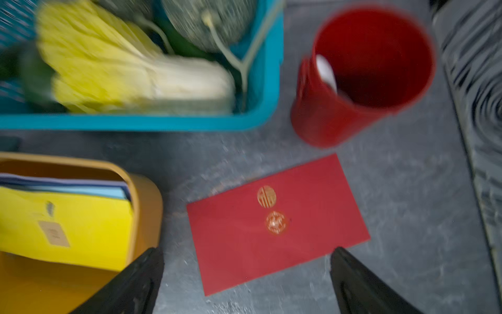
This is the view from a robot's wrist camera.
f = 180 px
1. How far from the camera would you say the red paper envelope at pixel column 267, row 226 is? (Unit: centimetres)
23.6 centimeters or so.
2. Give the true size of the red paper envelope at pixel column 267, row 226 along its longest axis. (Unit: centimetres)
around 22.1 centimeters
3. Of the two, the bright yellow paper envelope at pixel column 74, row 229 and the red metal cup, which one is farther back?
The farther one is the bright yellow paper envelope.
